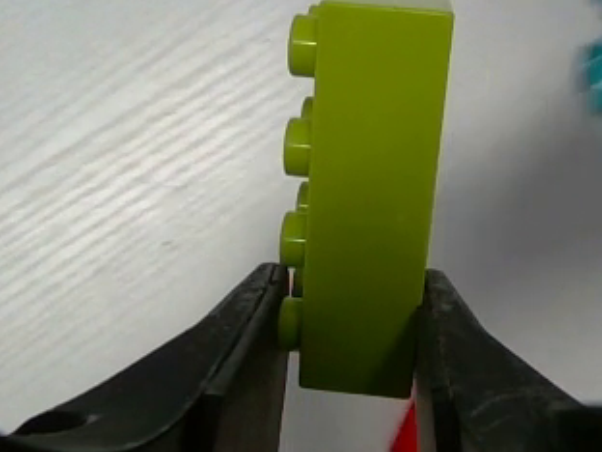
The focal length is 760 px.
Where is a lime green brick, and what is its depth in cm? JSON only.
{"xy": [369, 47], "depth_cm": 10.9}
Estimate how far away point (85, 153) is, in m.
0.262
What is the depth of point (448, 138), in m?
0.290
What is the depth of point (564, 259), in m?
0.297
